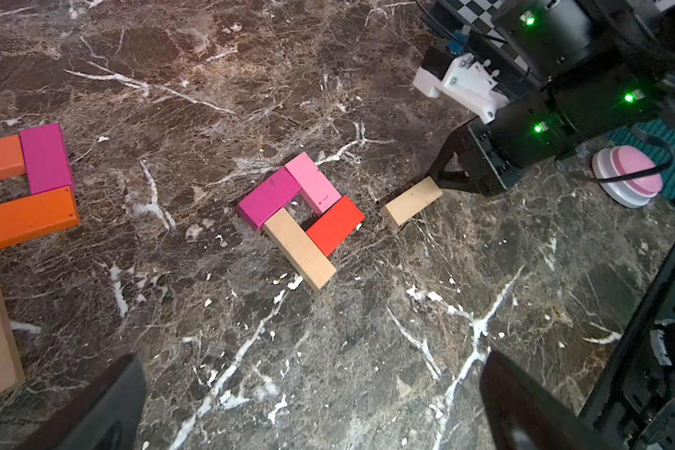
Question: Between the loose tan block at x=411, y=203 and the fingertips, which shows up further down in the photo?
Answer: The fingertips

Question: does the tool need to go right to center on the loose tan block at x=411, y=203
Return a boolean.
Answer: True

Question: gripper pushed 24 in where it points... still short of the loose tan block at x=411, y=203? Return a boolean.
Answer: False

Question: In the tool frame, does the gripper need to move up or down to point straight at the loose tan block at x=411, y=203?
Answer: Down

